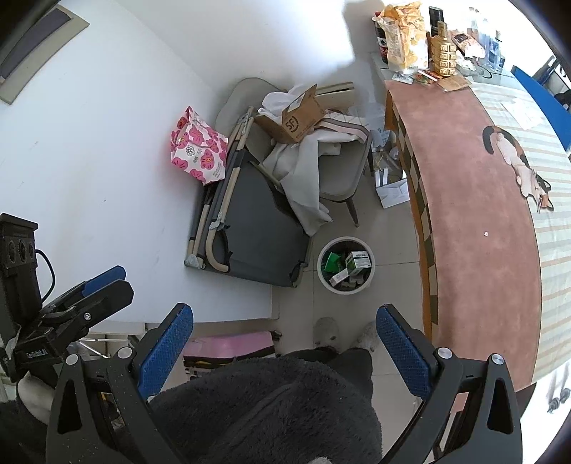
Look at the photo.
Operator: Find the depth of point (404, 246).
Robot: 39.6 inches
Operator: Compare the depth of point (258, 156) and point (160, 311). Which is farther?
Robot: Point (258, 156)
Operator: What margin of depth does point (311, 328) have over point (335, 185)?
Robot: 11.9 inches
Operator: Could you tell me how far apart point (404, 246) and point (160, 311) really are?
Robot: 42.8 inches
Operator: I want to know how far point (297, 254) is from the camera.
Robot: 44.9 inches
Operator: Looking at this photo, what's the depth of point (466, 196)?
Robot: 14.0 inches
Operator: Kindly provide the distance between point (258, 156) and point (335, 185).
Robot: 12.6 inches
